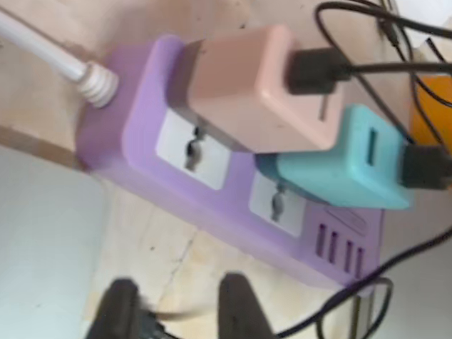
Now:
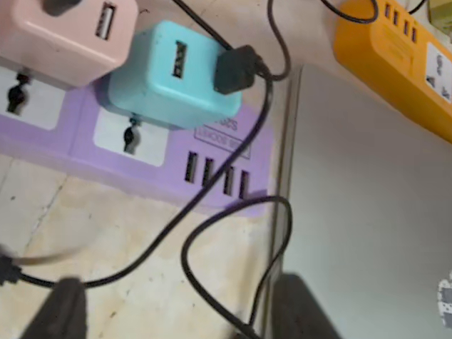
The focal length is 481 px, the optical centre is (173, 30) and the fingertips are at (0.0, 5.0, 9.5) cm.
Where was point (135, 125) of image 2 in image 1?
[281, 192]
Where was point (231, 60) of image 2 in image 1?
[419, 157]
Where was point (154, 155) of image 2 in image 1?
[294, 225]
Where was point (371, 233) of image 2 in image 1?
[437, 318]
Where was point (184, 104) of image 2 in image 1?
[367, 191]
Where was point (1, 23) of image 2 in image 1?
[218, 85]
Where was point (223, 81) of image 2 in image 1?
[409, 176]
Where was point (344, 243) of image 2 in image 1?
[416, 324]
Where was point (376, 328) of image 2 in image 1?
out of view
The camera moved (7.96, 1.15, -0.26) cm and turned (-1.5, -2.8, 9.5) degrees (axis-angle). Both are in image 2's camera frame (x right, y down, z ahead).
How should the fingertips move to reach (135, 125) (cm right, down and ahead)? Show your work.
Same point in image 1: (281, 192)
Lens distortion: small
Without the rotation = (281, 192) rotated by (1.5, 2.8, -9.5) degrees = (329, 158)
Disparity in x = 329 − 135 = 194 px
Pixels from centre = 329 − 173 = 156 px
Depth = (focal length × move right − pixels from centre × move ahead) ÷ disparity = (481 × 7.96 − 156 × (-0.26)) ÷ 194 = (3828.76 − (-40.56)) ÷ 194 = 3869.32 ÷ 194 = 19.9 cm
Right of the camera ≈ -1.6 cm
Down from the camera ≈ 3.7 cm
Offset = (right, down, depth) − fingertips = (-1.6, 3.7, 19.9) − (0.0, 5.0, 9.5) = (-1.6, -1.3, 10.4) cm
Would the fingertips close on that exact spot? no
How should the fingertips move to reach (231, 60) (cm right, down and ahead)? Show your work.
Same point in image 1: (419, 157)
Lens distortion: small
Without the rotation = (419, 157) rotated by (1.5, 2.8, -9.5) degrees = (465, 102)
Disparity in x = 465 − 231 = 234 px
Pixels from centre = 465 − 173 = 292 px
Depth = (focal length × move right − pixels from centre × move ahead) ÷ disparity = (481 × 7.96 − 292 × (-0.26)) ÷ 234 = (3828.76 − (-75.92)) ÷ 234 = 3904.68 ÷ 234 = 16.7 cm
Right of the camera = (x − centre x) × depth ÷ focal length = (231 − 173) × 16.7 ÷ 481 = 2.0 cm
Down from the camera = (y − centre y) × depth ÷ focal length = (60 − 30) × 16.7 ÷ 481 = 1.0 cm
Offset = (right, down, depth) − fingertips = (2.0, 1.0, 16.7) − (0.0, 5.0, 9.5) = (2.0, -4.0, 7.2) cm
Would the fingertips close on that exact spot? no
